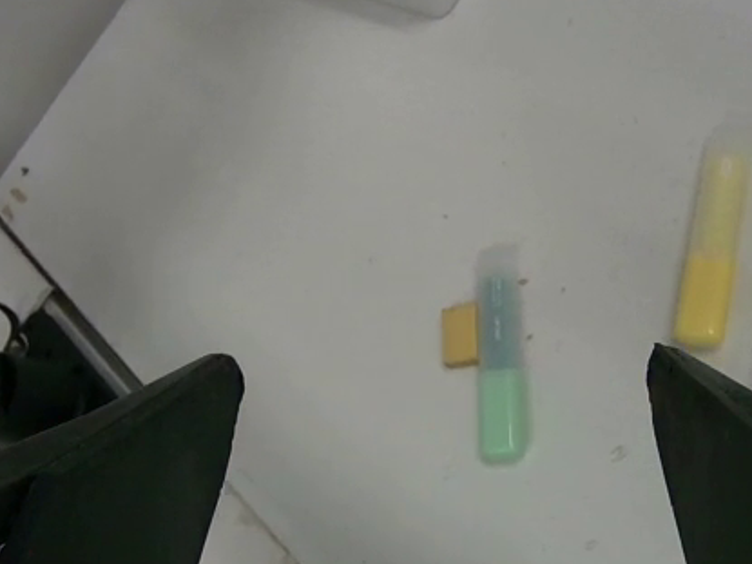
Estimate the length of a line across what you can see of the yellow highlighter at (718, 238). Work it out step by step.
Physical size ~ 2.4 cm
Edges: (688, 233), (738, 242)
Size in pixels = sqrt((738 - 688)**2 + (242 - 233)**2) = 51 px
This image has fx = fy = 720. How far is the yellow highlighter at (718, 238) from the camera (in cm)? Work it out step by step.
Distance from the camera = focal length * physical size / size in pixels = 720 * 2.4 / 51 = 33.9 cm
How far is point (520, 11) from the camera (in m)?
0.47
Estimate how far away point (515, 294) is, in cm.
40.3
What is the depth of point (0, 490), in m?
0.08
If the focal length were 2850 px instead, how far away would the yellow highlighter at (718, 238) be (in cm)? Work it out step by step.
Distance from the camera = focal length * physical size / size in pixels = 2850 * 2.4 / 51 = 134.1 cm
